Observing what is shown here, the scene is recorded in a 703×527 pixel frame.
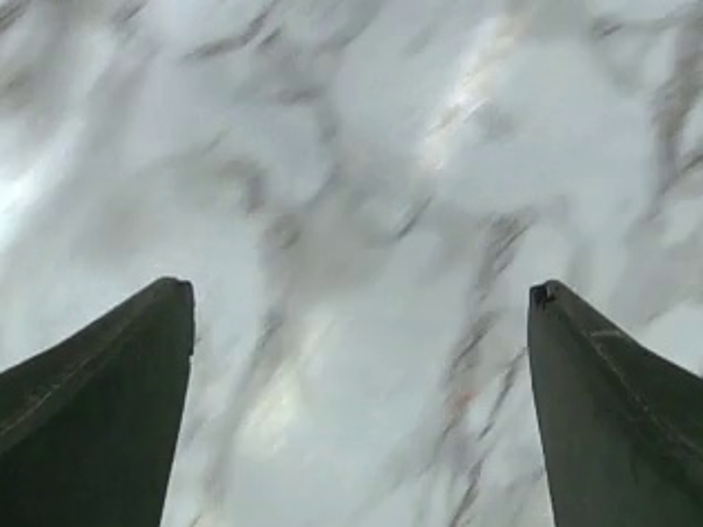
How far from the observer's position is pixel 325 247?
12.50 inches

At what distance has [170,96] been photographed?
0.296 meters

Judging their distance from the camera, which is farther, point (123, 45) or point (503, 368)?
point (503, 368)

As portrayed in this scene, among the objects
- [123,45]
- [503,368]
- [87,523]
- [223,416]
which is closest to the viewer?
[87,523]

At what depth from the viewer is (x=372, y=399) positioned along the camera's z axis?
0.330m

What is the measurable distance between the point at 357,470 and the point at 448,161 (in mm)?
120

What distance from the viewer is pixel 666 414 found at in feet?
0.286

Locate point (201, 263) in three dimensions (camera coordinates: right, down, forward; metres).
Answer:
(-0.052, 0.000, 0.307)

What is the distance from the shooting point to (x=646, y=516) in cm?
8.3

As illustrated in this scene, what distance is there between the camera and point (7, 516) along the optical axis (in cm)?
8.3

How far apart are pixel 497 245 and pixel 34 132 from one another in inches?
6.73

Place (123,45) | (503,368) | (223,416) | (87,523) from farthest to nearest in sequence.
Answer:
(503,368)
(223,416)
(123,45)
(87,523)

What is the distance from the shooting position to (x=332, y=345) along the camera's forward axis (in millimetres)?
323

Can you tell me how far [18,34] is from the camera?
0.922 feet

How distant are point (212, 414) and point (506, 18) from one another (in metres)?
0.181

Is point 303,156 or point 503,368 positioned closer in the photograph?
point 303,156

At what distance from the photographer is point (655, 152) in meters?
0.348

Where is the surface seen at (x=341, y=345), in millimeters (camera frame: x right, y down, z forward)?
(-3, 30, 324)

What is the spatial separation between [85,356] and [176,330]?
35mm

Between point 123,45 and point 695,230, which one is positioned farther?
point 695,230

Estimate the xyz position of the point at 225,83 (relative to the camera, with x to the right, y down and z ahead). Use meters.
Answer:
(-0.043, -0.063, 0.300)

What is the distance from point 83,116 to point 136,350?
0.189m

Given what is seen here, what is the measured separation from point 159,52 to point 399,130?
0.089 m
